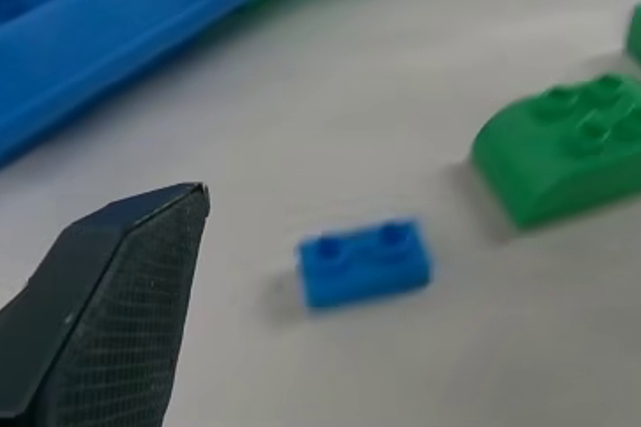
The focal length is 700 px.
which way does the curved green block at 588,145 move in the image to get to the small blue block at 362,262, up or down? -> Down
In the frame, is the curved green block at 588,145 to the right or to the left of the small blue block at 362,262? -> Right
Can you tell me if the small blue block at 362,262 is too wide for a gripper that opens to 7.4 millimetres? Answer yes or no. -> Yes
